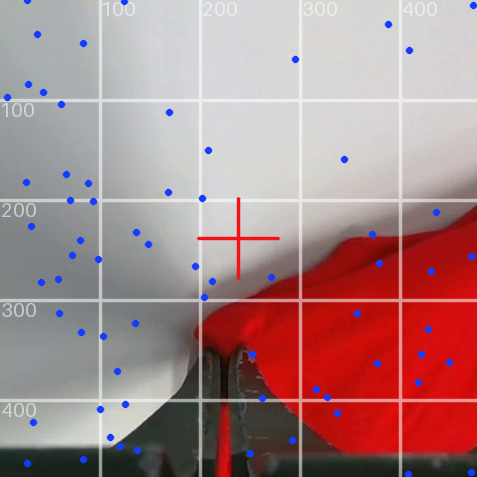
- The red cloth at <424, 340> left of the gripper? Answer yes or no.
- No
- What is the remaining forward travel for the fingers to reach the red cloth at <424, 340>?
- Around 2.8 cm
